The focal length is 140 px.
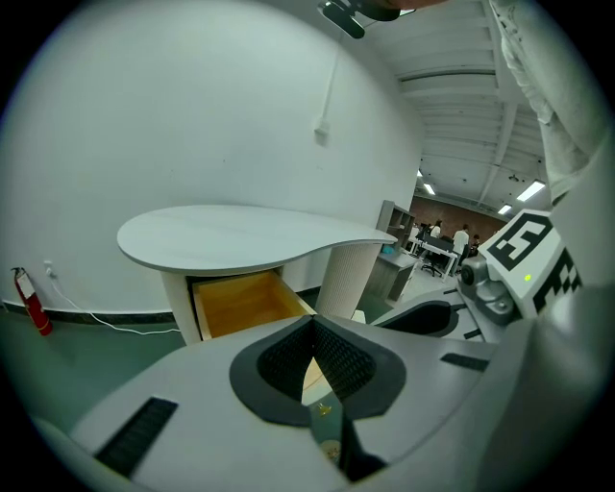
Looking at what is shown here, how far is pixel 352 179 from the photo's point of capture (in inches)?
42.35

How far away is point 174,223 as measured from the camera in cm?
27.6

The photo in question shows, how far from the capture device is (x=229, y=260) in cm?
19.2

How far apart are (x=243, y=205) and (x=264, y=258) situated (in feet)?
2.035

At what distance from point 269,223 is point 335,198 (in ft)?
2.444

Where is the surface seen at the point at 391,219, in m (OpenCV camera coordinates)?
(0.979, -0.310, 1.550)

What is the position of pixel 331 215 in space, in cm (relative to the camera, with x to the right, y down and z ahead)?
(17.6, -23.3, 109.2)

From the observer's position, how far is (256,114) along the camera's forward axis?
1.851ft

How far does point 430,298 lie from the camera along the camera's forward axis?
124 millimetres

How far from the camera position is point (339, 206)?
43.56 inches

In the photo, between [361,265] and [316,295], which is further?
[316,295]

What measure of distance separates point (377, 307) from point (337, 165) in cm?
139.1

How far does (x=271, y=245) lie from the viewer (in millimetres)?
280

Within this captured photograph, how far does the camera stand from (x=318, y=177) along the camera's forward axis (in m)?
0.907

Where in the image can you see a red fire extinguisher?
(32, 306)

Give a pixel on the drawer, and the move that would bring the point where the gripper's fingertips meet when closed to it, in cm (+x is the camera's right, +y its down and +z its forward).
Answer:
(246, 304), offset (-19.2, 12.1, 28.5)

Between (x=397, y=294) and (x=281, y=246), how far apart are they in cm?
216.5

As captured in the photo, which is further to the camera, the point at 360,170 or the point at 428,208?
the point at 428,208

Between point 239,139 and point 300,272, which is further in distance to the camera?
point 300,272
